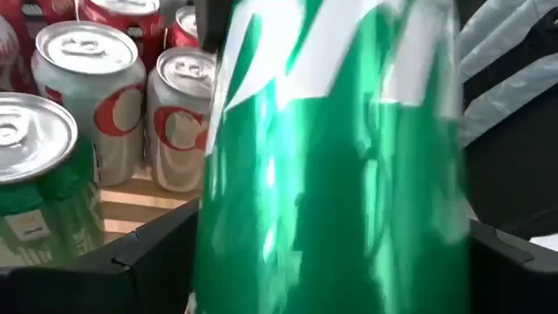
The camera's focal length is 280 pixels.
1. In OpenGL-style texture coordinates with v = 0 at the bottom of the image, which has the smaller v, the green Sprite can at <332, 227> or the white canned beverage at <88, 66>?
the green Sprite can
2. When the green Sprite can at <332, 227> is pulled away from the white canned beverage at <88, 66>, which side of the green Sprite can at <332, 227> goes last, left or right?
left
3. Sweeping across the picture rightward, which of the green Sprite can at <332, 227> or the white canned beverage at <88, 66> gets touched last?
the green Sprite can
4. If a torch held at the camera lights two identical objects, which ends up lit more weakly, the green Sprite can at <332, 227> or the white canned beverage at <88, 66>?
the white canned beverage
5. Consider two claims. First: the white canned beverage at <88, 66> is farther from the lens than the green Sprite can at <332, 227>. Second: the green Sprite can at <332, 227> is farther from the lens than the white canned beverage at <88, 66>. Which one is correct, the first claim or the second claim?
the first claim
